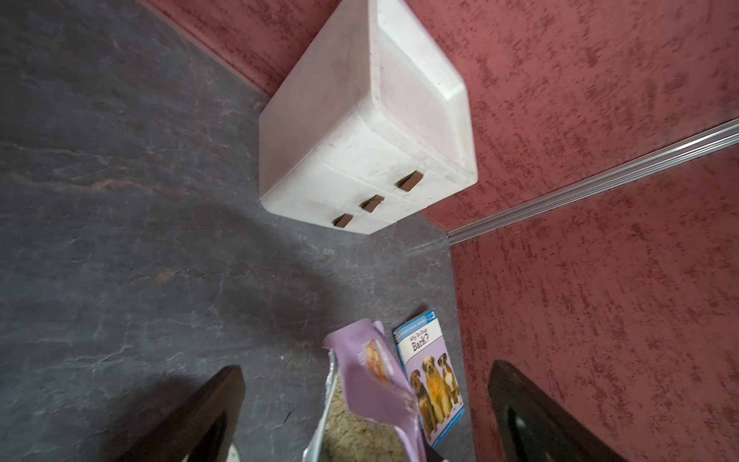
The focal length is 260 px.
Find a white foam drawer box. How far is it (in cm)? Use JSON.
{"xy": [368, 148], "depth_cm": 30.7}
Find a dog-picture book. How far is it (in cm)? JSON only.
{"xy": [419, 339], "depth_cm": 58.6}
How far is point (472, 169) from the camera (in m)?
0.441
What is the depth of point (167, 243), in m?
0.310
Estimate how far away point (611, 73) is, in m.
0.466
